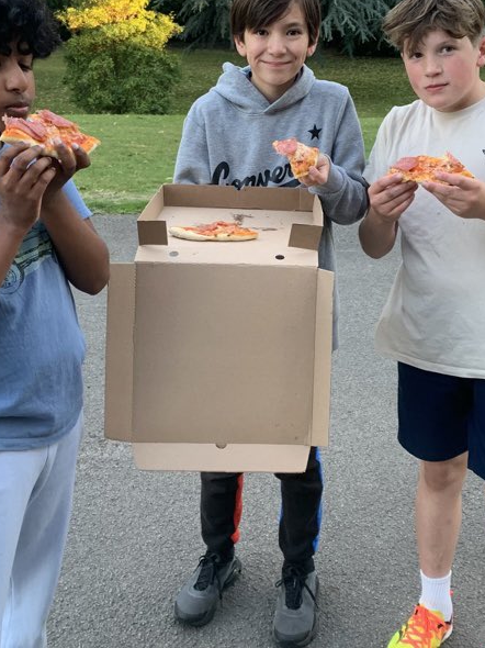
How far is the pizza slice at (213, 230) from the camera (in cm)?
189.8
